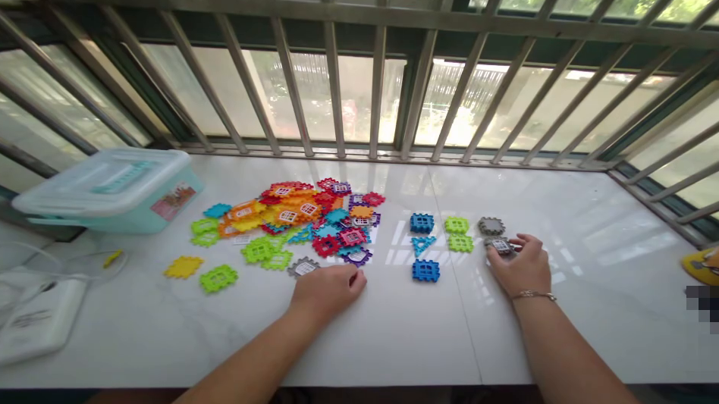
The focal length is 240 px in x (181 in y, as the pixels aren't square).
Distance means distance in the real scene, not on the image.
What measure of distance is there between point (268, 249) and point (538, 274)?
513 mm

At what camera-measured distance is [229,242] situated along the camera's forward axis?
524 millimetres

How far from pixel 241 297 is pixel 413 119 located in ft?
2.12

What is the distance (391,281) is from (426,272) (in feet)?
0.23

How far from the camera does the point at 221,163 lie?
803 mm

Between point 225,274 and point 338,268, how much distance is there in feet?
0.72

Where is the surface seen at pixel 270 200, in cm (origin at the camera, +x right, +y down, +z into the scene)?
(-21.0, -0.5, 58.8)

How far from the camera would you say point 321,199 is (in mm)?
596

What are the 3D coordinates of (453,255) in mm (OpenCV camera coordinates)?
(202, 152, 481)

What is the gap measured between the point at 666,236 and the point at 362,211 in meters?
0.83

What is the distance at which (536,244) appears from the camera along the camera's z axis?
407mm

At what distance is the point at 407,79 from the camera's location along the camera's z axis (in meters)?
0.59

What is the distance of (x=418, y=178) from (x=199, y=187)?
673mm

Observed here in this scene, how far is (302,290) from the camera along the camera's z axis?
0.39 meters

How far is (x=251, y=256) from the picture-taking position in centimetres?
48.5

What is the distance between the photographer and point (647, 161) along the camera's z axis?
2.237 feet

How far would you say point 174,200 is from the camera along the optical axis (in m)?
0.57

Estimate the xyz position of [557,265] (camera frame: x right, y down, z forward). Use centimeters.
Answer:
(85.4, 36.1, 91.8)
